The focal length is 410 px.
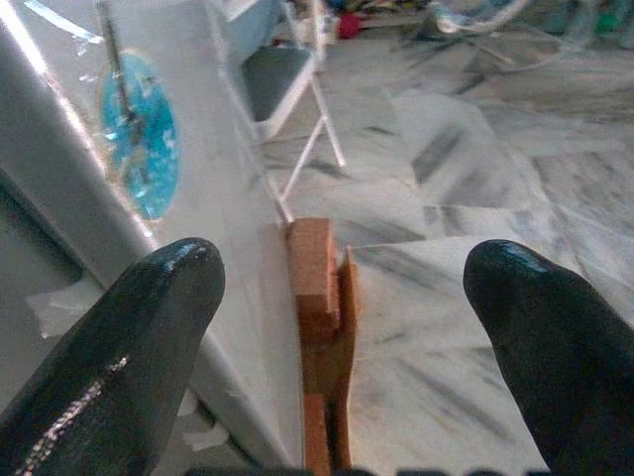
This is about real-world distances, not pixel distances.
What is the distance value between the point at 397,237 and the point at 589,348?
1.043m

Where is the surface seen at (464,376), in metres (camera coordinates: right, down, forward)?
(0.297, 0.287, 0.829)

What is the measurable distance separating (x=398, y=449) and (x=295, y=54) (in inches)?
36.74

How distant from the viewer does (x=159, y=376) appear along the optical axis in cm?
7.1

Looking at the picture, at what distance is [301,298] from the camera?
0.779 meters

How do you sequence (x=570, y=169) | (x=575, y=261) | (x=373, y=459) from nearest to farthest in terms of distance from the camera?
1. (x=373, y=459)
2. (x=575, y=261)
3. (x=570, y=169)

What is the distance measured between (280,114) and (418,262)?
0.495 meters

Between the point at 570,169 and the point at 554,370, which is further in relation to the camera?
the point at 570,169

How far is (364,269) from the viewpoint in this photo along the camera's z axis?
103.1 cm

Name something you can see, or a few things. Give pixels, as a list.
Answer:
- blue sticker (140, 134)

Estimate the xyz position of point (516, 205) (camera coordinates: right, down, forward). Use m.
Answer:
(0.555, -0.088, 1.135)

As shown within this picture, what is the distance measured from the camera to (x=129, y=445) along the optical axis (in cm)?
6.3

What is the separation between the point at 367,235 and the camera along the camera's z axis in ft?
3.635

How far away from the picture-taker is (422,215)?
3.738ft

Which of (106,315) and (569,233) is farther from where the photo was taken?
(569,233)

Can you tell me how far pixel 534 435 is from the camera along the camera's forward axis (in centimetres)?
7.8

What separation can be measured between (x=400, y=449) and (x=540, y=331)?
784 mm

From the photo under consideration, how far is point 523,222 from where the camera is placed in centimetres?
108.8
